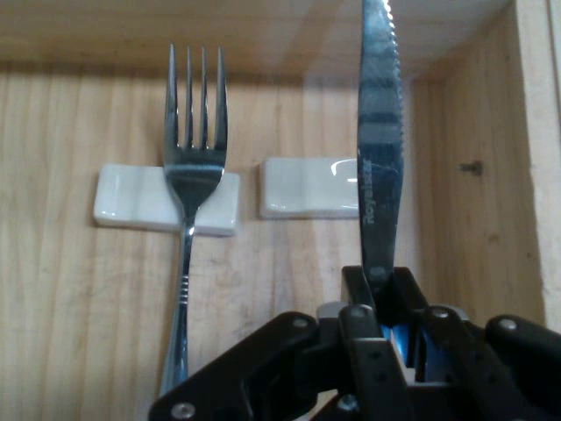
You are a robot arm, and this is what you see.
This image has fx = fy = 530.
hey which is further back, the spot at pixel (68, 22) or the spot at pixel (434, 150)
Answer:
The spot at pixel (434, 150).
Find the depth of the fork near (195, 167).
Answer:
Approximately 28.3 cm.
What distance separates the spot at pixel (184, 122) from the camera?
Answer:
Approximately 29.3 cm.
The spot at pixel (81, 289) — depth?
Answer:
Approximately 28.7 cm.
What distance is there between the spot at pixel (267, 239) and the fork near (195, 167)?
Answer:
Approximately 5.8 cm.
Relative to the spot at pixel (507, 216), how far back does the spot at pixel (267, 239) sit?
Answer:
Approximately 5.7 cm.
